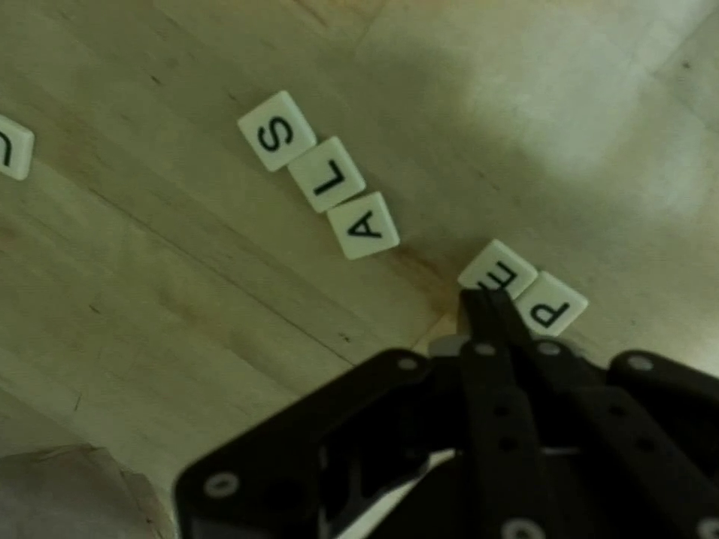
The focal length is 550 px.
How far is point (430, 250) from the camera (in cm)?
18.1
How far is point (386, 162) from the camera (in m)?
0.171
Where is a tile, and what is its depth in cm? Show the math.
Position in the image: (275, 128)
Endpoints: (260, 105), (295, 158)
Span in pixels = sqrt((295 - 260)**2 + (158 - 105)**2) = 64 px
Physical span ~ 1.9 cm
Distance from the camera = focal length * physical span / span in pixels = 550 * 1.9 / 64 = 16.3 cm
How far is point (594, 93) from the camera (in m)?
0.152
